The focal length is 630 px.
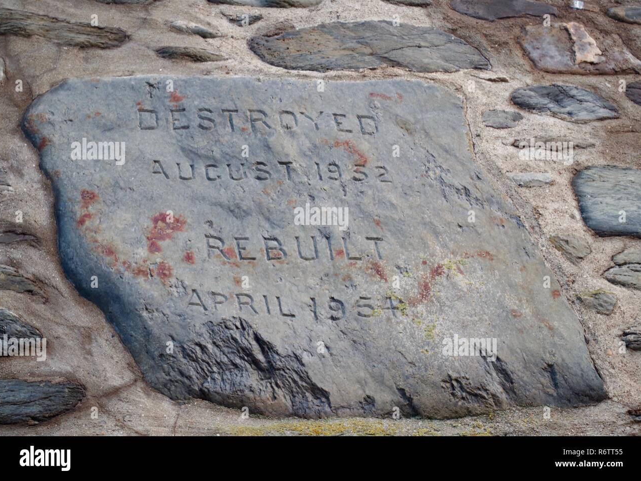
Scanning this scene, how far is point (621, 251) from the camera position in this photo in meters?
2.62

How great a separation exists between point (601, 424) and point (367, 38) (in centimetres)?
199

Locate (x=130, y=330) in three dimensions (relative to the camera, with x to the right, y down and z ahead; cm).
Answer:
(-67, 32, 224)

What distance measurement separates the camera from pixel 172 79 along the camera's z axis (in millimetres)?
2669

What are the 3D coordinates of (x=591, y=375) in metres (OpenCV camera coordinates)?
(1.00, 0.50, 2.33)

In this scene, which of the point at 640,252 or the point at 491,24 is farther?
the point at 491,24

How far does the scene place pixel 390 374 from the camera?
2.23 meters

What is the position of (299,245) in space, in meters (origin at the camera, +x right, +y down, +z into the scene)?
(-0.08, 0.02, 2.39)

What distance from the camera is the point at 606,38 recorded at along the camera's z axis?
3332 mm

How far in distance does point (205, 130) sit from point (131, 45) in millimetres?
665

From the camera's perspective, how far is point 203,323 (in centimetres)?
223

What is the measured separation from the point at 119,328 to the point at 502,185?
1.66 m

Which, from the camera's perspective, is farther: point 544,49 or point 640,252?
point 544,49

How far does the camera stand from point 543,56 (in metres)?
3.21

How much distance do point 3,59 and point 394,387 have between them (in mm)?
2147

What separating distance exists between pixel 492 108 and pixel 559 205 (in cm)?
57

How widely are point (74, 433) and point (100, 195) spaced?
0.89 metres

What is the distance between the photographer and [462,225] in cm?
253

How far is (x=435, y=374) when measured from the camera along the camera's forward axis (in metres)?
2.24

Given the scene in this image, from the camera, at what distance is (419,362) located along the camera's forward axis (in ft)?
7.39

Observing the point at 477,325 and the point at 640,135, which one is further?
the point at 640,135
